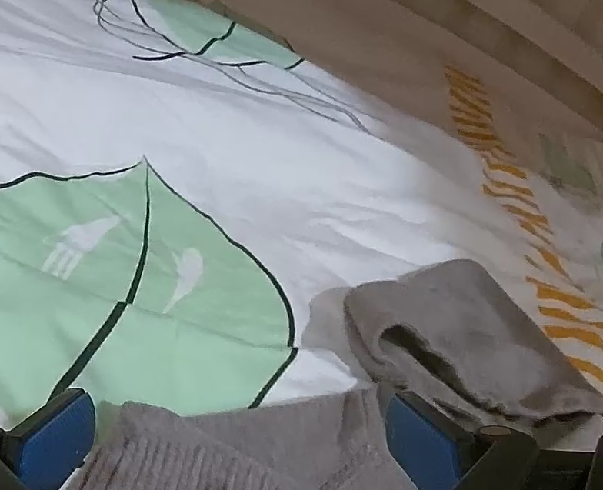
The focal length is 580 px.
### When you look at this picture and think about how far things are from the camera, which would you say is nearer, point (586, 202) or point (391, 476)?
Point (391, 476).

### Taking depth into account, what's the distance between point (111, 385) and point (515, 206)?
Roughly 0.587 m.

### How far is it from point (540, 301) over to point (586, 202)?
Roughly 0.397 m.

